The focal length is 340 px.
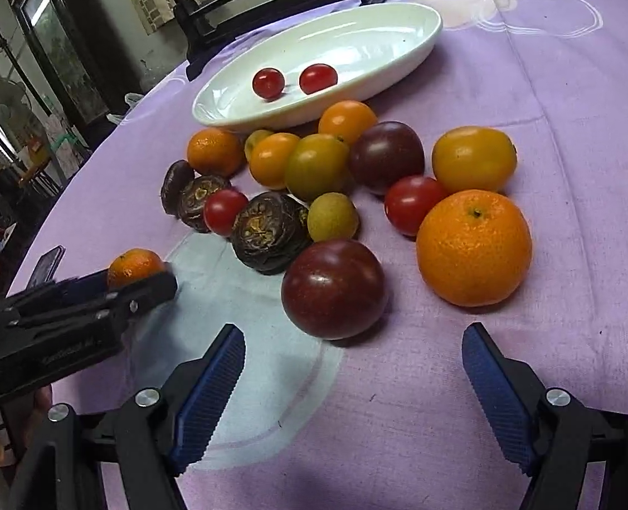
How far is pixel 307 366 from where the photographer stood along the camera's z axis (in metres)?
0.142

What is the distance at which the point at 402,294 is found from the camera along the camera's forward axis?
0.142 m

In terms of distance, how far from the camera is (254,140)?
22.6cm

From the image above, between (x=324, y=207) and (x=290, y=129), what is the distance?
116mm

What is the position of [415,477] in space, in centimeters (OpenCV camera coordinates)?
(3.2, 7.8, 9.7)

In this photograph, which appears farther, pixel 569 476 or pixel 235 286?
pixel 235 286

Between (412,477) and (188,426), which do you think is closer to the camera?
(188,426)

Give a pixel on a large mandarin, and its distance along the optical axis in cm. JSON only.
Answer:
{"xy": [473, 247], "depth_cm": 10.6}

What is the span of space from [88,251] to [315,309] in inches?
11.87

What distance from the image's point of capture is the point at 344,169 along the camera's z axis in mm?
176

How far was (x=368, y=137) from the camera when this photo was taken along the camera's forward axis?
163 millimetres

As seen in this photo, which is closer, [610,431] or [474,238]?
[610,431]

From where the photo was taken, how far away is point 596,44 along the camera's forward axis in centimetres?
17.2

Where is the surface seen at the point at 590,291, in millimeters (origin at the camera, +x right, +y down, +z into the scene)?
(107, 16, 102)

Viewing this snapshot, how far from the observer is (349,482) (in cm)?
10.6

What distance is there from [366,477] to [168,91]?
62.8 cm

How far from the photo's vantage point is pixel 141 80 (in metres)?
1.411

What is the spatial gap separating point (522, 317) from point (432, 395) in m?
0.046

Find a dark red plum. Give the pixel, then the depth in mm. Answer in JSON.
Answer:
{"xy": [332, 289], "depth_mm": 120}
